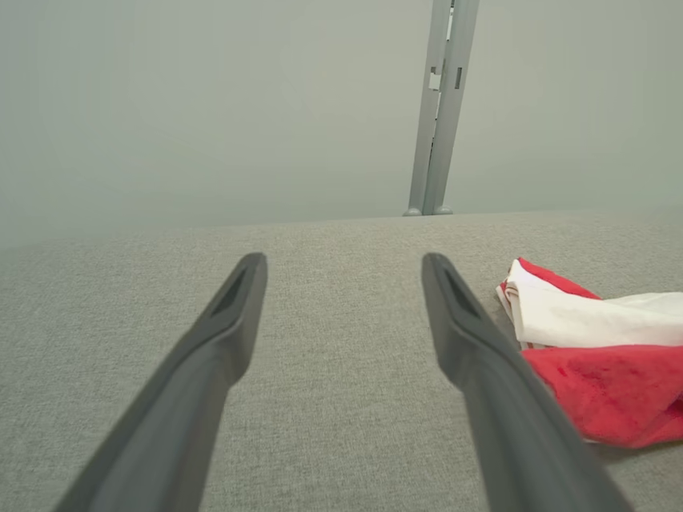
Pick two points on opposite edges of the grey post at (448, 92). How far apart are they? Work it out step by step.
Real span ~ 7.2 cm
Endpoints: (424, 89), (463, 94)
Span in the image = sqrt((463 - 424)**2 + (94 - 89)**2) = 39 px
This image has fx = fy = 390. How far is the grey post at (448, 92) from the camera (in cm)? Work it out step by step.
Distance from the camera = focal length * real span / span in the image = 390 * 7.2 / 39 = 72.0 cm
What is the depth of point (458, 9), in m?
0.613
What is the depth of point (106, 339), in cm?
27.0
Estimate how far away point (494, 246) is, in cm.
38.7
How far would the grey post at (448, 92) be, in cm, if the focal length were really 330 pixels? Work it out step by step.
Distance from the camera = focal length * real span / span in the image = 330 * 7.2 / 39 = 60.9 cm
